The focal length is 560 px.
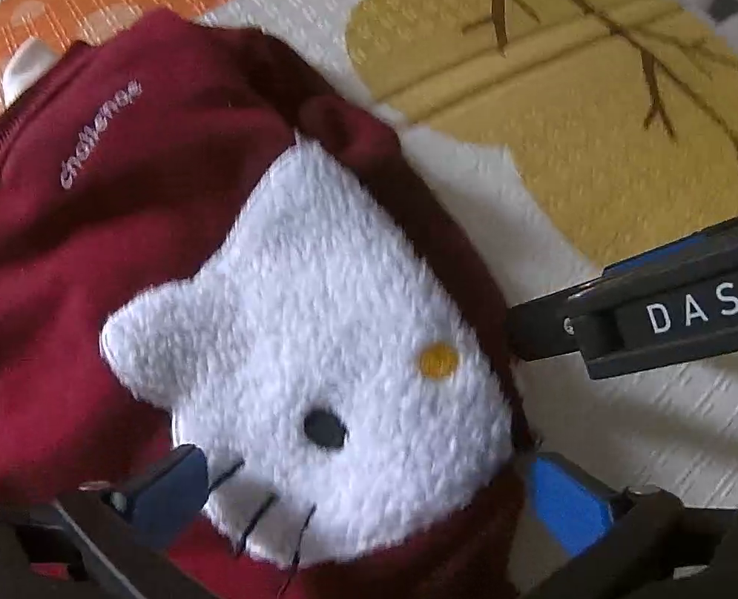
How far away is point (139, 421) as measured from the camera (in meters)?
0.173

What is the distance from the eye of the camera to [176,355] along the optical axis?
0.172m

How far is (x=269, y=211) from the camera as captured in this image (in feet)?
0.597

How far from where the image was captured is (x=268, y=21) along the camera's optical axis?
0.297 metres

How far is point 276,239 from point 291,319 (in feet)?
0.091

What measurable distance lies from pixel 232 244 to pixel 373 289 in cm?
5.3

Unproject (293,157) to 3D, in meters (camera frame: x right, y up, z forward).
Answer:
(-0.026, 0.049, 0.186)

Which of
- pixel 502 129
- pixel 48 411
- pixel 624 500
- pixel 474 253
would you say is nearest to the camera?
pixel 624 500

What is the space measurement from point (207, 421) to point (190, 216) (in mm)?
78

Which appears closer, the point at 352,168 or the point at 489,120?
the point at 352,168

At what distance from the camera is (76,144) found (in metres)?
0.198

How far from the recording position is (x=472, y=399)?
0.517 feet

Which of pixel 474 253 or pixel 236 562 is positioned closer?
pixel 236 562

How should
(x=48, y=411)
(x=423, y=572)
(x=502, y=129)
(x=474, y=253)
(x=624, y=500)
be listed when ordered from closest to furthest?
(x=624, y=500) < (x=423, y=572) < (x=48, y=411) < (x=474, y=253) < (x=502, y=129)

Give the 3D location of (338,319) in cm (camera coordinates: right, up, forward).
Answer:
(-0.9, -0.6, 17.0)

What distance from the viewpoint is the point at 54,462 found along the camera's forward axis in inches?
6.46

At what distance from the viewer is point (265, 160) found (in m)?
0.199

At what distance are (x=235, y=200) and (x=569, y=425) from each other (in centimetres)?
15.4

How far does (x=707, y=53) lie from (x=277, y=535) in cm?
41.2

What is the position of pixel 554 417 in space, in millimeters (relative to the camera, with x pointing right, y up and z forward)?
(73, -46, 204)

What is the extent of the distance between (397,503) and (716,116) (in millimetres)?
312

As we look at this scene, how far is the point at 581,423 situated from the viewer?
20.3 cm

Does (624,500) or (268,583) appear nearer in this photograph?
(624,500)
